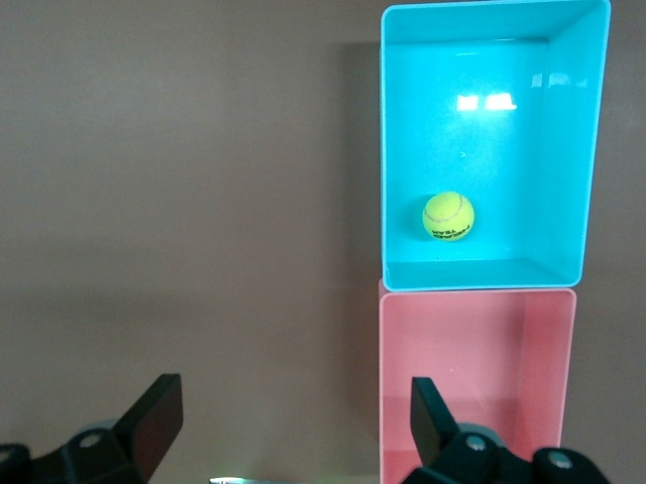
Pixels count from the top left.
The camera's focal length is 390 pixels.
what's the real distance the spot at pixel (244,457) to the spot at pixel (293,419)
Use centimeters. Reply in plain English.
About 10.9 centimeters, straight-line.
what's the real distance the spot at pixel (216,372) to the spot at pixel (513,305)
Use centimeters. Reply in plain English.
About 46.2 centimeters, straight-line.
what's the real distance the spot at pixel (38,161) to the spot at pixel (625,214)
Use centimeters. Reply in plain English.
About 82.5 centimeters, straight-line.
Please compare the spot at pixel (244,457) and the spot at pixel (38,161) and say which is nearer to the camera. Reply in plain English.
The spot at pixel (38,161) is nearer.
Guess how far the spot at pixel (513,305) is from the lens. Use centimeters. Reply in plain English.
It's roughly 57.2 centimeters from the lens.
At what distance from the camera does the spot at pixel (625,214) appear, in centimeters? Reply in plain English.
Close to 53.8 centimeters.
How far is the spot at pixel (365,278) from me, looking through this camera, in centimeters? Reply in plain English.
Around 57.1 centimeters.
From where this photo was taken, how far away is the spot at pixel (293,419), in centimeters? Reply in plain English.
62.2 centimeters or so.
